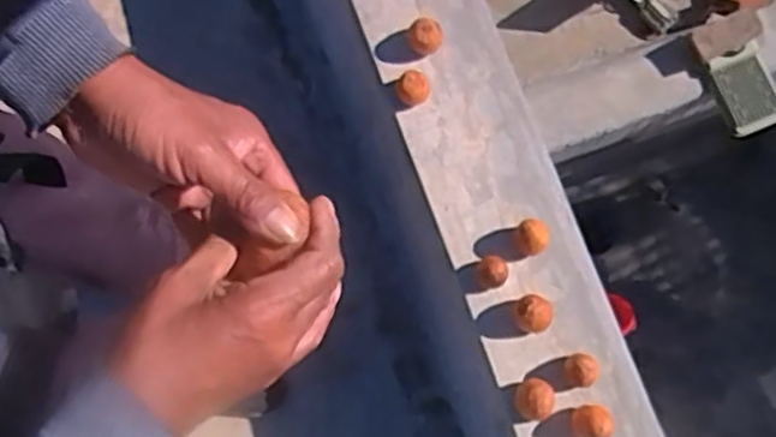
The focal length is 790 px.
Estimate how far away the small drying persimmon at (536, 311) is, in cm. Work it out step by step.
Opposite edges: (513, 314), (553, 314)
Real size ~ 5.7 cm
Apparent size = 553 - 513 = 40 px
Depth = focal length * real size / apparent size = 790 * 5.7 / 40 = 112.6 cm
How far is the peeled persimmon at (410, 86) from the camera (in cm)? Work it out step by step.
Opposite edges: (411, 69), (411, 107)
Real size ~ 5.8 cm
Apparent size = 107 - 69 = 38 px
Depth = focal length * real size / apparent size = 790 * 5.8 / 38 = 120.6 cm
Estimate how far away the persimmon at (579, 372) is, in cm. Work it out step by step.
Opposite edges: (563, 369), (599, 369)
Real size ~ 4.9 cm
Apparent size = 599 - 563 = 36 px
Depth = focal length * real size / apparent size = 790 * 4.9 / 36 = 107.5 cm
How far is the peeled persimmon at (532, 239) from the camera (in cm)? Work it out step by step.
Opposite edges: (531, 218), (531, 256)
Real size ~ 5.5 cm
Apparent size = 256 - 218 = 38 px
Depth = focal length * real size / apparent size = 790 * 5.5 / 38 = 114.3 cm
